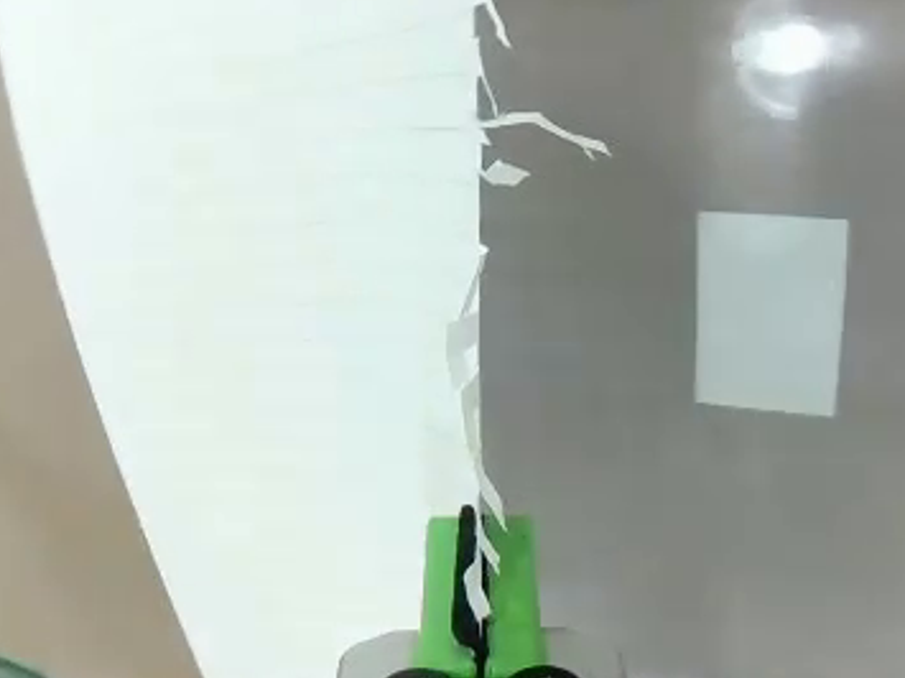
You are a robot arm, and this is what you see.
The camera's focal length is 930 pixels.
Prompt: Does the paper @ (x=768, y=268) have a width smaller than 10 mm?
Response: no

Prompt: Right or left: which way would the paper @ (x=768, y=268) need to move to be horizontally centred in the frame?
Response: left

